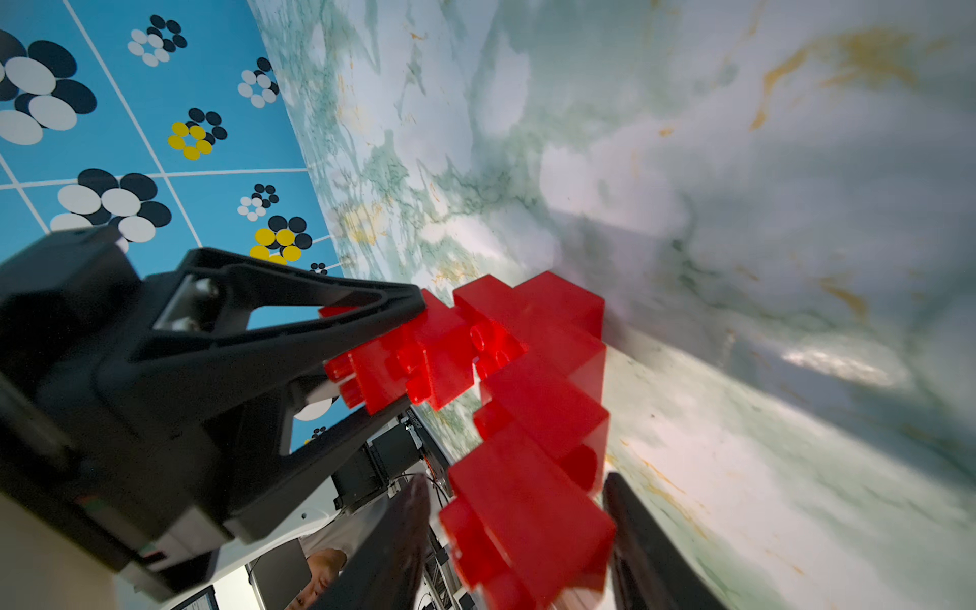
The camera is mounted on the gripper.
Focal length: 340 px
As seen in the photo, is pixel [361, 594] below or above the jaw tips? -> below
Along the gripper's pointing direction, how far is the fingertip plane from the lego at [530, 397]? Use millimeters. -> 7
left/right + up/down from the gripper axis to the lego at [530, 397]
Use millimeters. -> right 6 / up 26
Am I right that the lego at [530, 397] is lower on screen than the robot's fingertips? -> no
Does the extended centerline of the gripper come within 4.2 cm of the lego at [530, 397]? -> yes
